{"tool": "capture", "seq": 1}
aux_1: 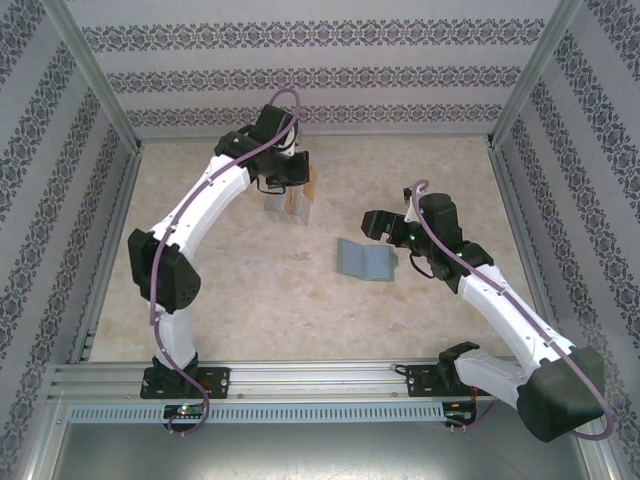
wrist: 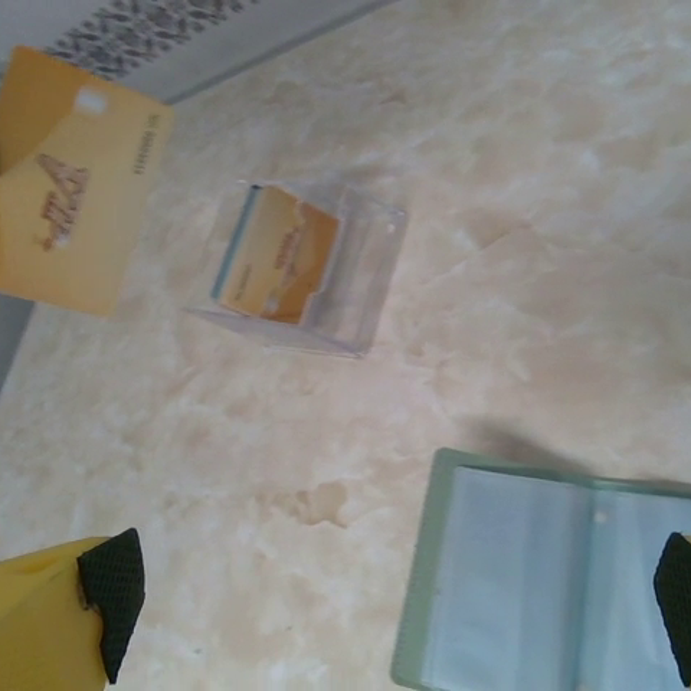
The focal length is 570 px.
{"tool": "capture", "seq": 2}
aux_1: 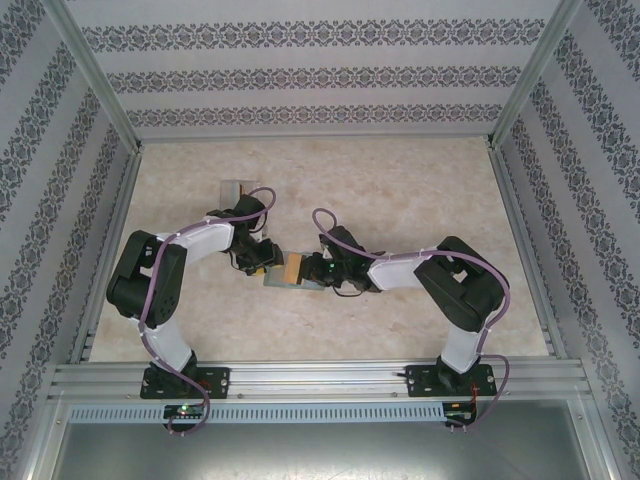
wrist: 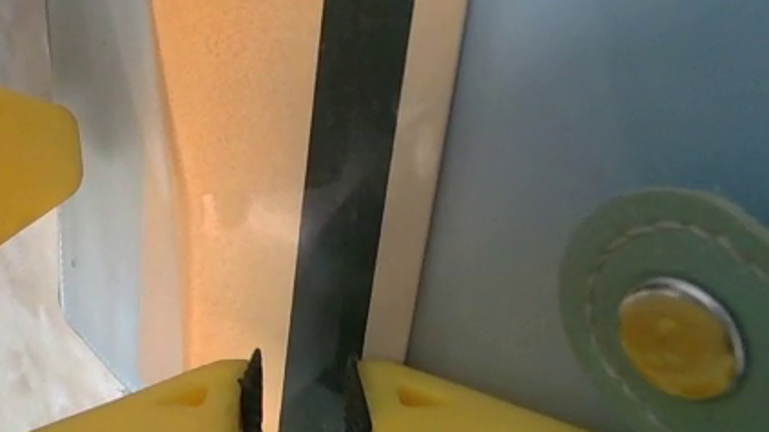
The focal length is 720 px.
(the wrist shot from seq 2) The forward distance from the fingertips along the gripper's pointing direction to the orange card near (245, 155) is 1.9 centimetres.
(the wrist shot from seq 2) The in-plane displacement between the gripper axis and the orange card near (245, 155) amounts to 0.8 centimetres to the left and 2.6 centimetres up.
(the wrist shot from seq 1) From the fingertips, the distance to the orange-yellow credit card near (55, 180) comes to 18.8 centimetres.
